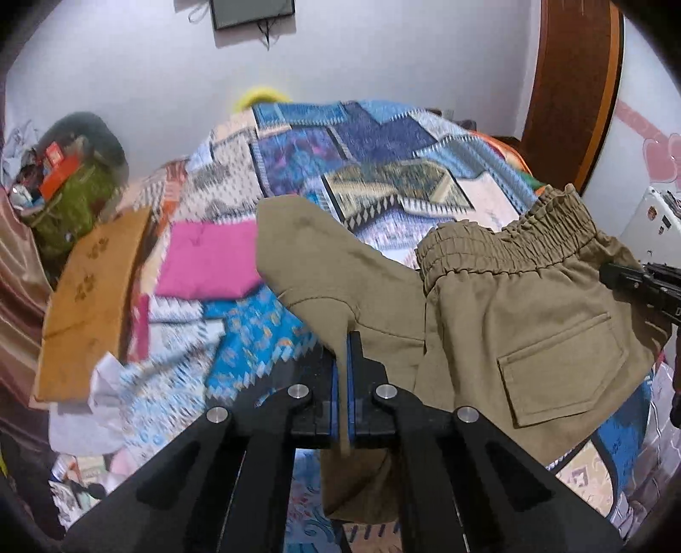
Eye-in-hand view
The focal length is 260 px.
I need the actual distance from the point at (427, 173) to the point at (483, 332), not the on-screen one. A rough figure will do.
36 cm

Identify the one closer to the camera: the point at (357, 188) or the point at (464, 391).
the point at (464, 391)

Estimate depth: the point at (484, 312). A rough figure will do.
16 cm

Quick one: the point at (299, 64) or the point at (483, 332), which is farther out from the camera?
the point at (299, 64)

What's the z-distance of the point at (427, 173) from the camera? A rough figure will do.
43 cm

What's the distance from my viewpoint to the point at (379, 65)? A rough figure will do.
116 cm

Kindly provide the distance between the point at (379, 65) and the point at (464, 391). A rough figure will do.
166 cm

